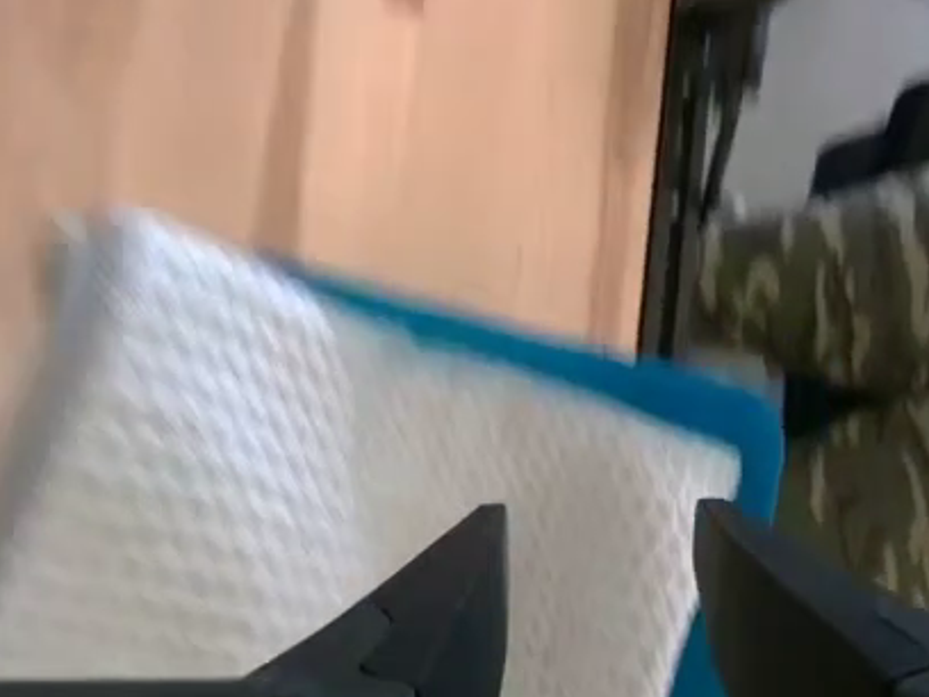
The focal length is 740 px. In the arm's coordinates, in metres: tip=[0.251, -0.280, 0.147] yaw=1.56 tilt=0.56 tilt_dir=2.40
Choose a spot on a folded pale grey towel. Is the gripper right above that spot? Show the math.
Folded pale grey towel: pixel (342, 556)
Spot straight below the gripper: (433, 497)
Offset right in the image ≈ -0.025 m
Offset up in the image ≈ -0.013 m
Image right, in the arm's axes = (cos(yaw), sin(yaw)) = (cos(1.56), sin(1.56)) = (0.011, 1.000)
Image up, in the arm's axes = (-sin(yaw), cos(yaw)) = (-1.000, 0.011)
Move = offset right × image right + offset up × image up = -0.025 × (0.011, 1.000) + (-0.013) × (-1.000, 0.011) = (0.013, -0.025) m
New position = tip + move = (0.251, -0.280) + (0.013, -0.025) = (0.264, -0.305) m
Distance to move = √(0.013² + (-0.025)²) = 0.028 m
Lined up (within 0.02 m)? 0.028 ≥ 0.02, so no
